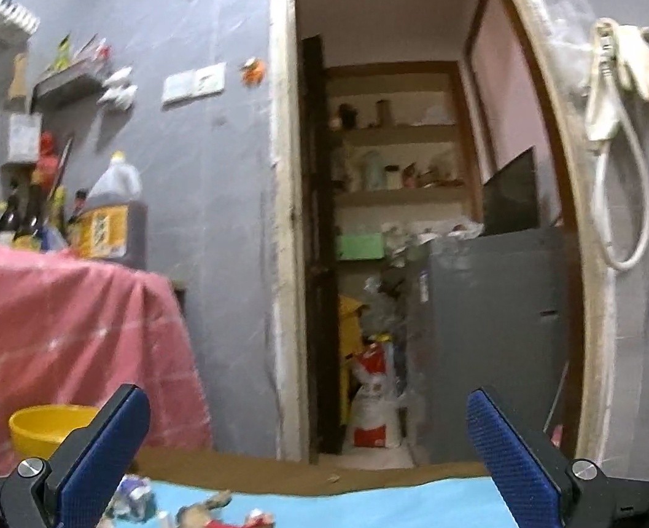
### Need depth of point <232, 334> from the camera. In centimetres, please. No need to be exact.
77 cm

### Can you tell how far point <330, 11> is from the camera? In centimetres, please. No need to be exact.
167 cm

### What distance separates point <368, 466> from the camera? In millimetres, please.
1343 mm

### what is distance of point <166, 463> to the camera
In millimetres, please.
355 mm

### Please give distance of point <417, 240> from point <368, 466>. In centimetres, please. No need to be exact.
113 cm

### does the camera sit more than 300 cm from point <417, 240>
No

